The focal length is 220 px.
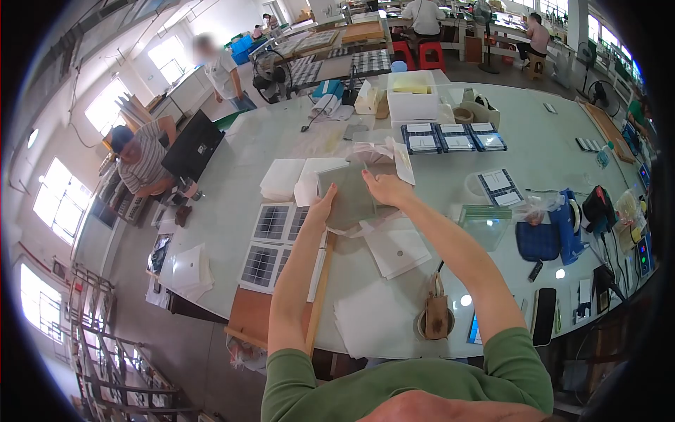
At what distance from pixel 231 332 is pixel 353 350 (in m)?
0.356

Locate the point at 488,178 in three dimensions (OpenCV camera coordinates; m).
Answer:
(0.420, -0.076, 0.482)

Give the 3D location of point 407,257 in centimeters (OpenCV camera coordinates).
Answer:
(18.3, 13.0, 52.0)

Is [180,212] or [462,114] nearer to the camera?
[462,114]

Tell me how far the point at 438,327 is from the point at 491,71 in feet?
10.848

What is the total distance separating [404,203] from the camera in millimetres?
378

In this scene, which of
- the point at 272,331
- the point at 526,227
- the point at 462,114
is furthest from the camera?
the point at 462,114

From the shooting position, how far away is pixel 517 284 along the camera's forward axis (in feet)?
1.269

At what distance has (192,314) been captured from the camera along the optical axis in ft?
2.712

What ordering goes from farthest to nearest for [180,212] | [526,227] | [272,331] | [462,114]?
[180,212] → [462,114] → [526,227] → [272,331]

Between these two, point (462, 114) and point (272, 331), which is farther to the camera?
point (462, 114)

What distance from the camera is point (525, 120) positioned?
28.41 inches

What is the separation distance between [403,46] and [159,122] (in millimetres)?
2662

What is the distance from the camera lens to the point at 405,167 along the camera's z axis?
46.1 cm

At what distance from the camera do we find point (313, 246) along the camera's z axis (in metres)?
0.469

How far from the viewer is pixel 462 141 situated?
55.0 cm

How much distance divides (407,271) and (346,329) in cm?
21.2

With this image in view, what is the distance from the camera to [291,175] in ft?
2.344

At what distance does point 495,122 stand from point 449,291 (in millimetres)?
622

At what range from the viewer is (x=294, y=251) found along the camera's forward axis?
0.438 metres

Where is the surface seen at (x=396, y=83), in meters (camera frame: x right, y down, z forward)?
(0.209, -0.422, 0.636)

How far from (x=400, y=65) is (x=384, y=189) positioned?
0.600 m

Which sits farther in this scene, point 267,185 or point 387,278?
point 267,185
